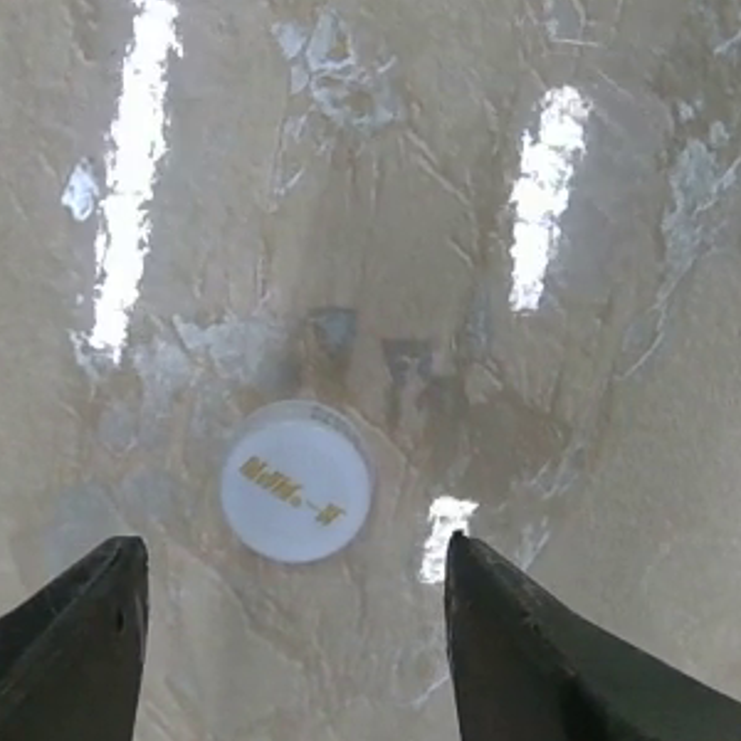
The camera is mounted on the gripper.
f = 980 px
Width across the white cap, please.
3.0cm
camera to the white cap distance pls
19.6cm
